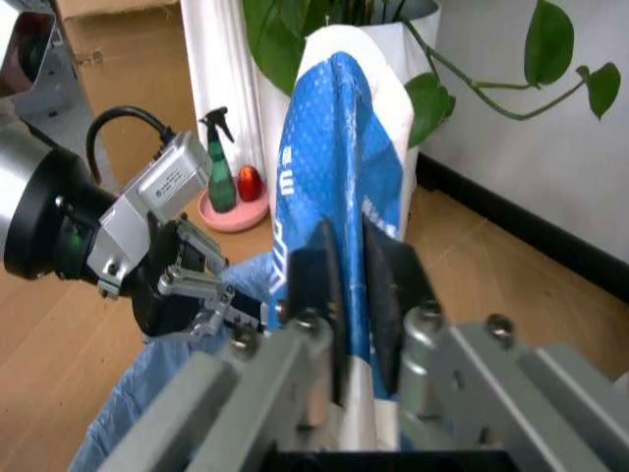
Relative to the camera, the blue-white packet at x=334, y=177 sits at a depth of 4.7in.
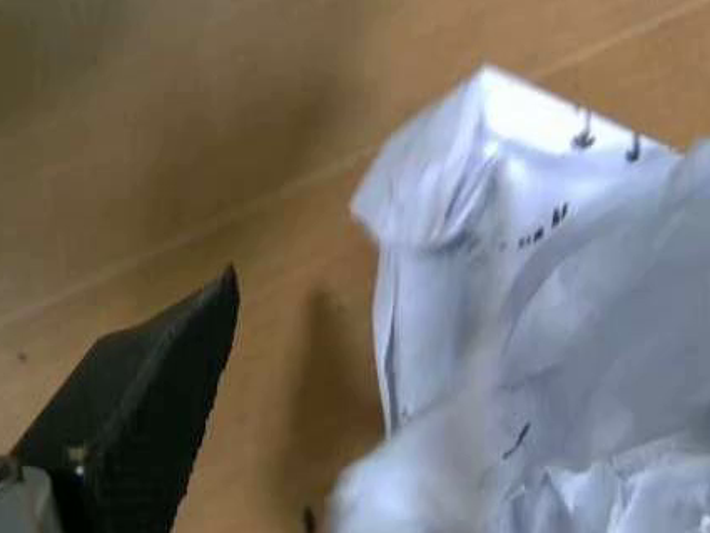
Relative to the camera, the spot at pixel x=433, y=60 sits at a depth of 7.8in.
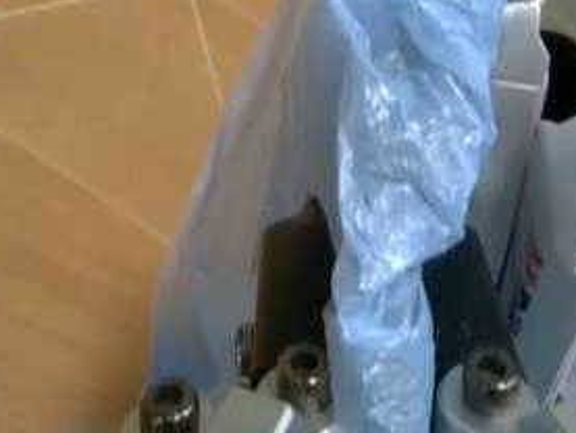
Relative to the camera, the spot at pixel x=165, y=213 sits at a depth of 16.4in.
